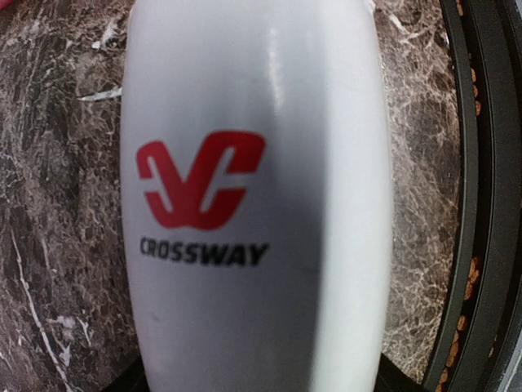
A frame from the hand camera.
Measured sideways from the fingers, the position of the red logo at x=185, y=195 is 0.6 in to the left.
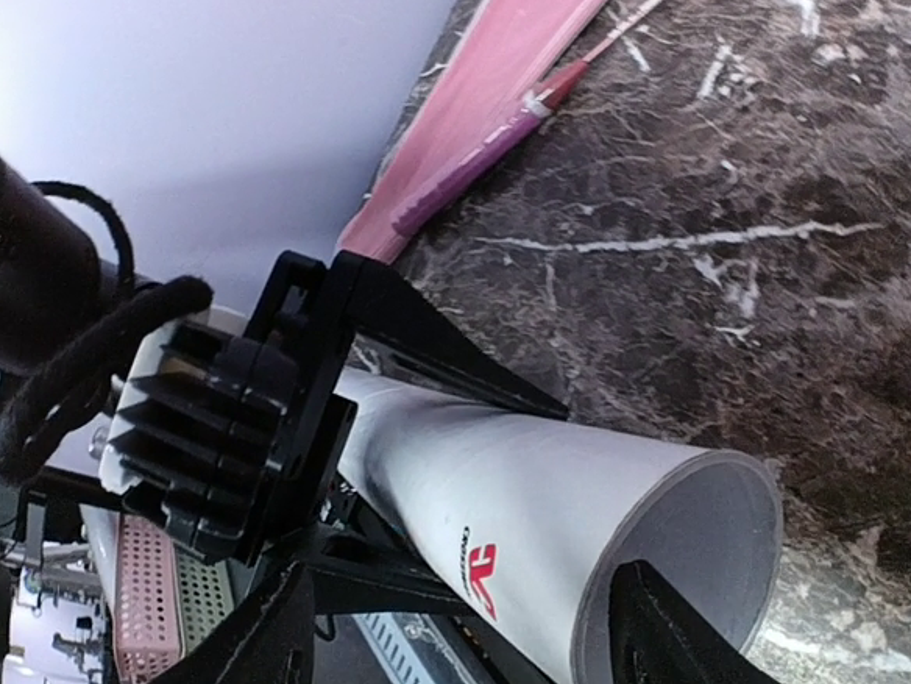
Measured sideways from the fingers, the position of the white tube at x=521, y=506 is 0.5 in to the right.
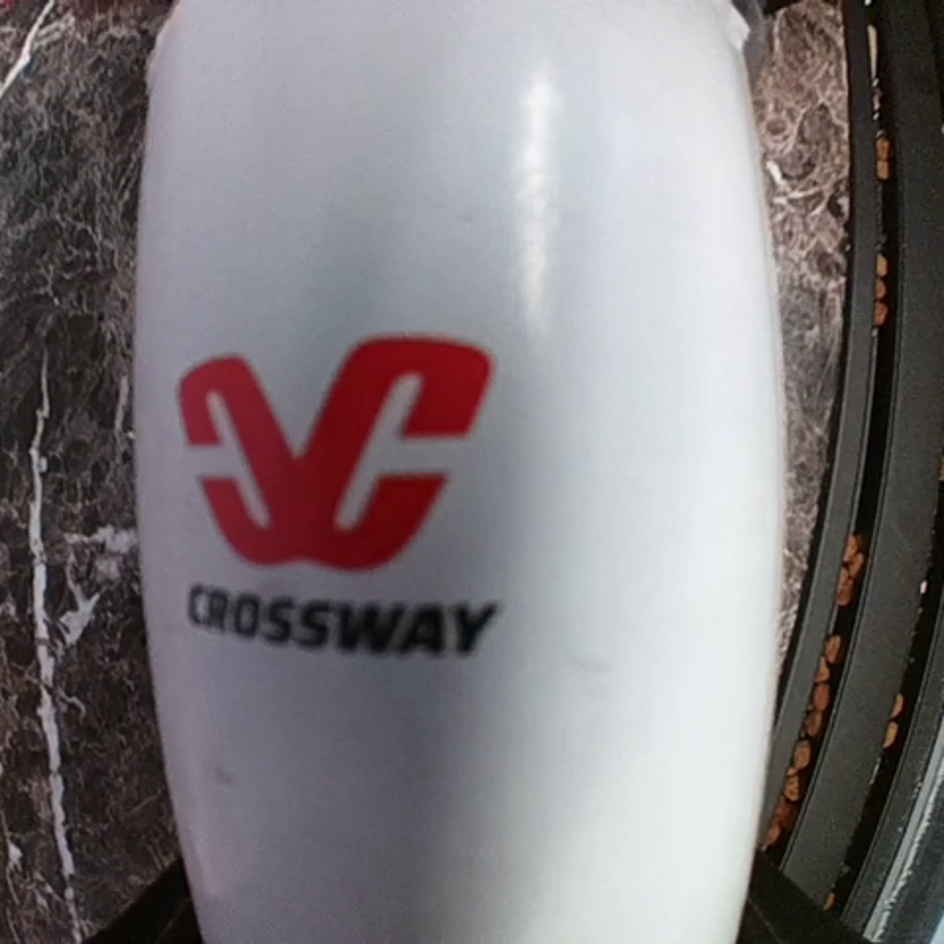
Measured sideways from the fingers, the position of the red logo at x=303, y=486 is 0.5 in to the left.
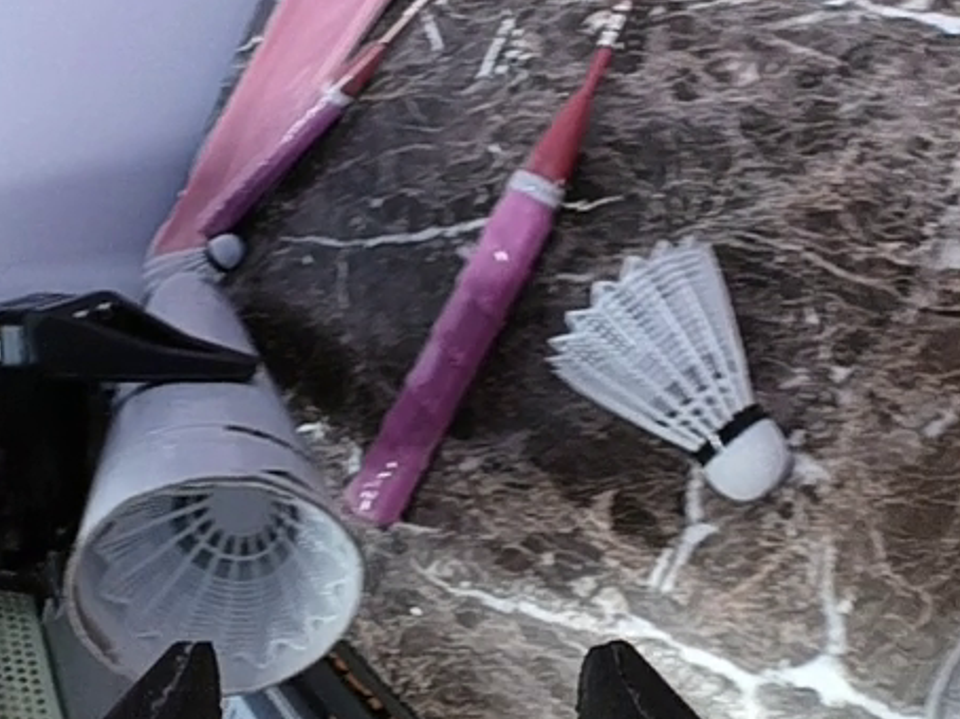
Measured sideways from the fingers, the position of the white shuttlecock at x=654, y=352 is 3.0 in to the right.
